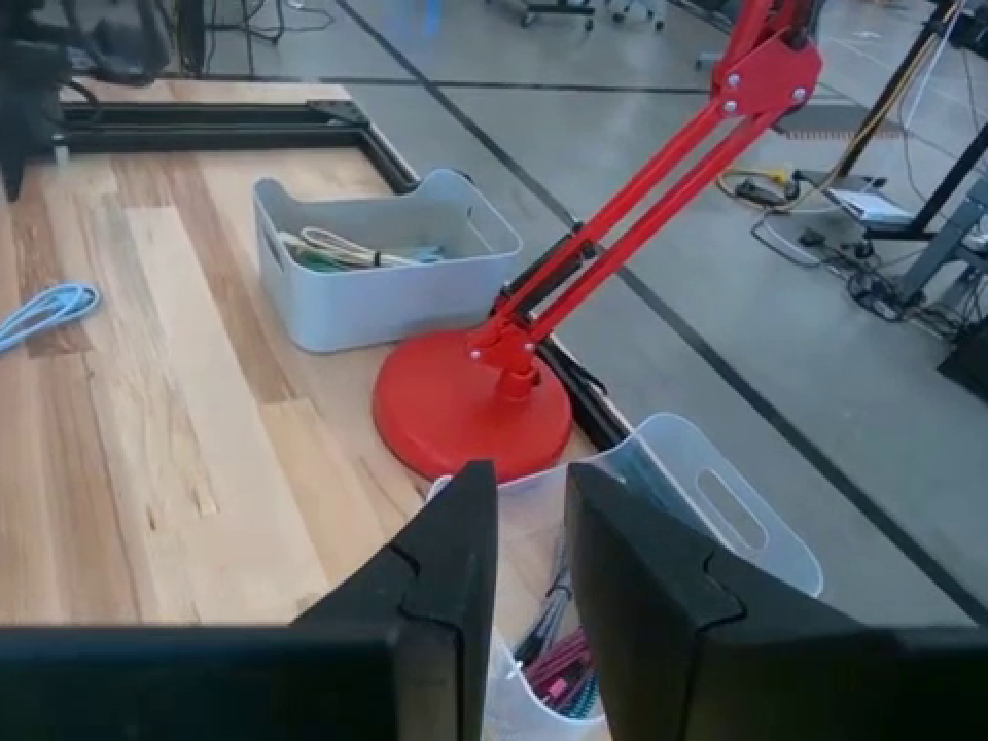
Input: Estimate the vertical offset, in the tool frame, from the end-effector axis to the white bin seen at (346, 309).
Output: 7.4cm down.
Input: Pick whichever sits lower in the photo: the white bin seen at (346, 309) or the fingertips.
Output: The fingertips.
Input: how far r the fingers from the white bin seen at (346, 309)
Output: Approximately 40.8cm.
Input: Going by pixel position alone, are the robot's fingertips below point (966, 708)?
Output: No.
